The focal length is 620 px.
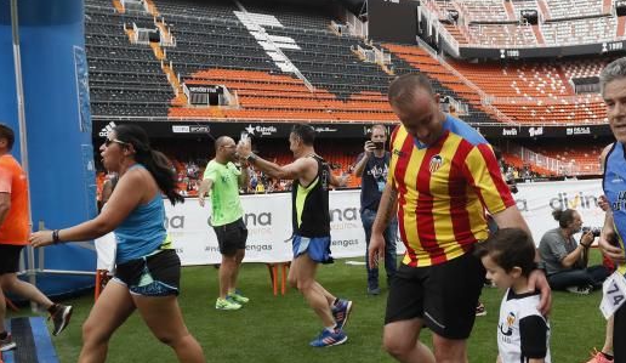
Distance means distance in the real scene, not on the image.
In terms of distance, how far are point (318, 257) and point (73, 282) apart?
12.1 feet

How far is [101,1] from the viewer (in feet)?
106

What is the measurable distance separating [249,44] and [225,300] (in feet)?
87.3

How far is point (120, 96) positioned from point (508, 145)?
19.1 metres

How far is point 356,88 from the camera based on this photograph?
31.8 metres

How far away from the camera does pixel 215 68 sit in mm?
30051

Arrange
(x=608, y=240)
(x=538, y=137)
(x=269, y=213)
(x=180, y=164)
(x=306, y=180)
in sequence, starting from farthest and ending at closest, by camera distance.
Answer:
1. (x=538, y=137)
2. (x=180, y=164)
3. (x=269, y=213)
4. (x=306, y=180)
5. (x=608, y=240)

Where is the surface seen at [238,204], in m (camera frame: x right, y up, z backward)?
(-0.82, -0.28, -7.28)

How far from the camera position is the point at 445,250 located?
2808 mm

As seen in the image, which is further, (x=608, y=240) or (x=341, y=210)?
(x=341, y=210)

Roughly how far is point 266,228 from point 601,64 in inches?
1250

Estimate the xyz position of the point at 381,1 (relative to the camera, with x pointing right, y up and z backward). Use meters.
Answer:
(4.15, 10.46, -37.16)

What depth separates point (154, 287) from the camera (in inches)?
135

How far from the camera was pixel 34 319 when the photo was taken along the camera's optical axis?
6.90m

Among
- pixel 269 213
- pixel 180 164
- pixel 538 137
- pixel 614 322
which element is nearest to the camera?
pixel 614 322

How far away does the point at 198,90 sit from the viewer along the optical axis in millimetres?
27635

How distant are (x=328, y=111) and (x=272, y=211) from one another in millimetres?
21016

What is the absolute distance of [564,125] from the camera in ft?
100

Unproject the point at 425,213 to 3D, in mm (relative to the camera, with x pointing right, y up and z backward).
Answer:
(529, -148, -2869)

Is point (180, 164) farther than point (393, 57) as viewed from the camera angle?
No

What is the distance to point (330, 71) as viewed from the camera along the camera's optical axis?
32468mm

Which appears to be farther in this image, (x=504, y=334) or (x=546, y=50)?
(x=546, y=50)

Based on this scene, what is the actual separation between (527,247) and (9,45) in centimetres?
688
